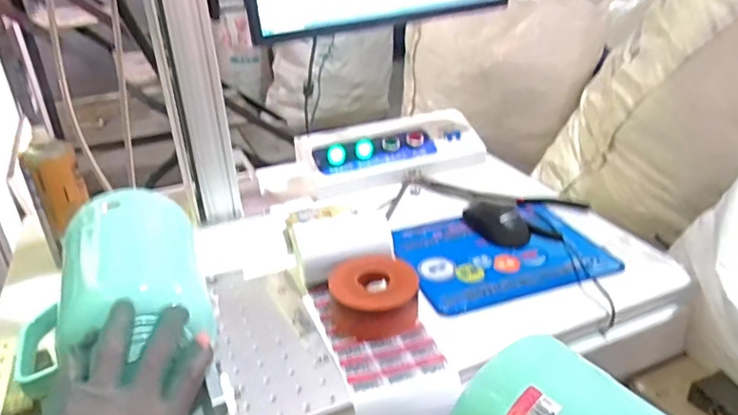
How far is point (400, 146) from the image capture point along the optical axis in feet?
3.130

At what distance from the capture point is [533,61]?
133.0cm

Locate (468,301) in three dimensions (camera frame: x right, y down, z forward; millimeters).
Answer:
(116, 109, 644)

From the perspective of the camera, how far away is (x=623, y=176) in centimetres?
109.0

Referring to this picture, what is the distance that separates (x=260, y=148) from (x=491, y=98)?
4.072 feet

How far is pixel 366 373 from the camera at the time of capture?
544 mm

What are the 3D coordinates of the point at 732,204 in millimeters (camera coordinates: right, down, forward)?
(370, -3, 561)

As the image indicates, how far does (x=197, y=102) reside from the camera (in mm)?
755

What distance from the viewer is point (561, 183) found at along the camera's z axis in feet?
3.911

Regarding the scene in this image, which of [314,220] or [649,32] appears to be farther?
[649,32]

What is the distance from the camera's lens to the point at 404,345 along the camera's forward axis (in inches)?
22.84

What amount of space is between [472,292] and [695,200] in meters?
0.563

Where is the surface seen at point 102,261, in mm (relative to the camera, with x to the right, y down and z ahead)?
(-241, 48, 497)

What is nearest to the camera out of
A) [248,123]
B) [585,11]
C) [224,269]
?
[224,269]

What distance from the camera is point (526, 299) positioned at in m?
0.651

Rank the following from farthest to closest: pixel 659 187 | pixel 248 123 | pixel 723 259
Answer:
pixel 248 123, pixel 659 187, pixel 723 259

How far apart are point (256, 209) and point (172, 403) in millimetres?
497

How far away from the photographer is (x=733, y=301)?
1.644 feet

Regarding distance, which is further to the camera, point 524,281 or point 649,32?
point 649,32

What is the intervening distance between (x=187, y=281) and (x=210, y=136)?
12.90 inches

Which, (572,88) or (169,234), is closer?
(169,234)

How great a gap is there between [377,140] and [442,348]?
1.490ft

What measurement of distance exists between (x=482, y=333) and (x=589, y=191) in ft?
2.252
